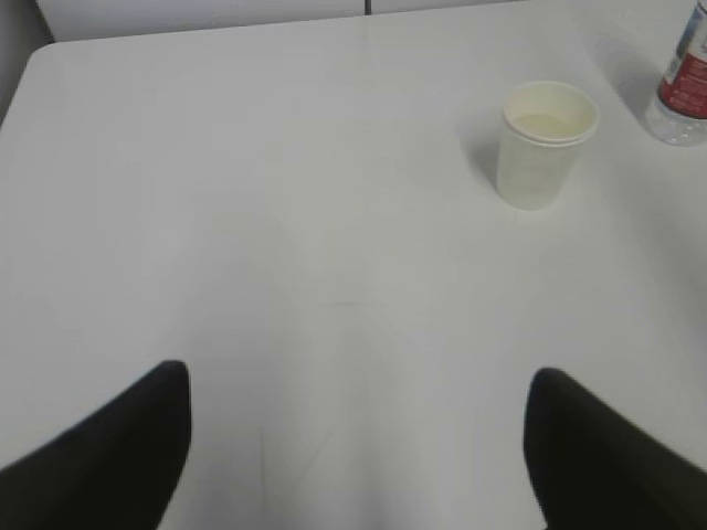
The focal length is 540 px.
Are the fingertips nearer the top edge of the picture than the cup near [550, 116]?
no
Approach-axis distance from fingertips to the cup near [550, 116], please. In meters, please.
0.351
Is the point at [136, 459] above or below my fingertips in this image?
below
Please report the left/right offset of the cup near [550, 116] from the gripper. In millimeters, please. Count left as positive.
-155
